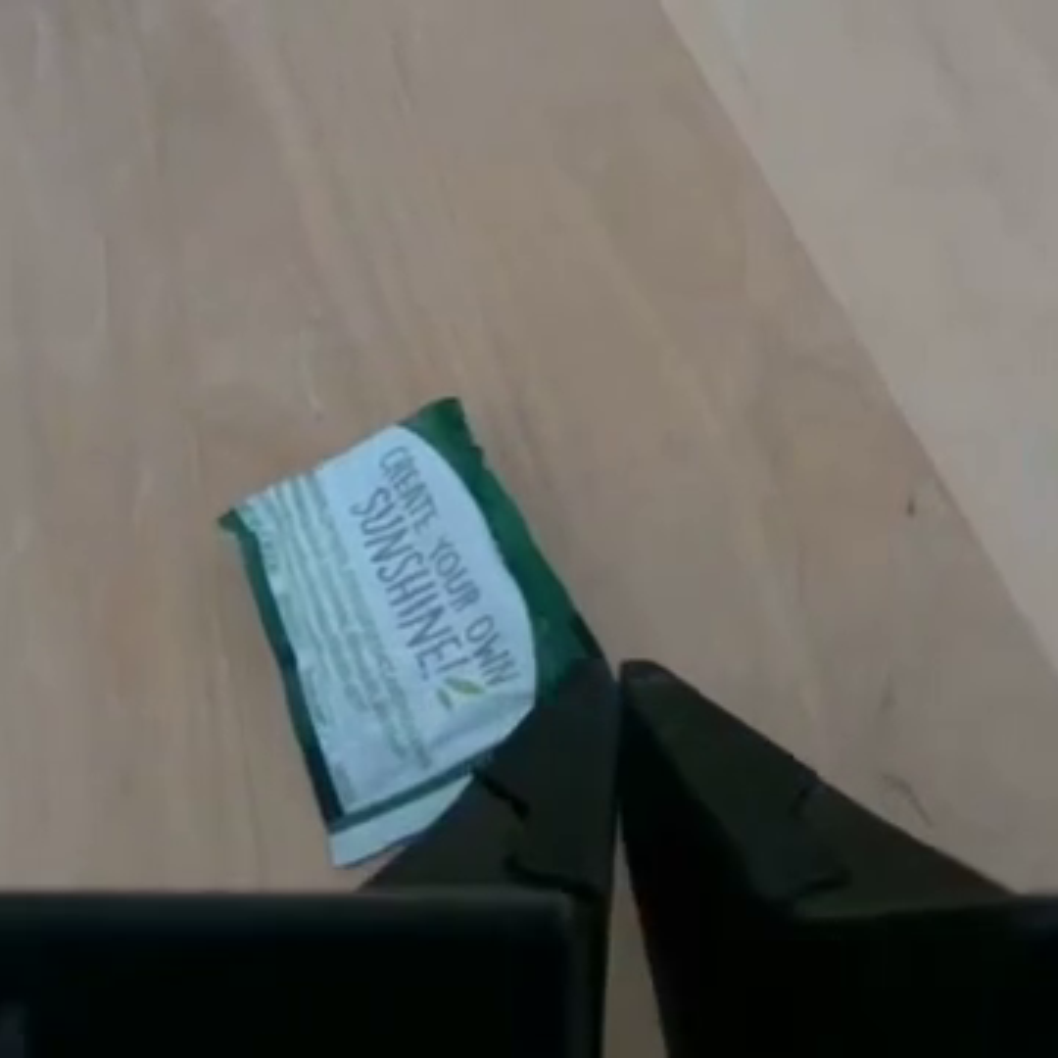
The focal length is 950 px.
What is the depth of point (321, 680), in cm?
11.7
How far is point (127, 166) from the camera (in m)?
0.175
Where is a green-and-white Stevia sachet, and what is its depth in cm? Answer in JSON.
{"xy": [424, 627], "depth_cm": 11.7}
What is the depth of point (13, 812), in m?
0.123
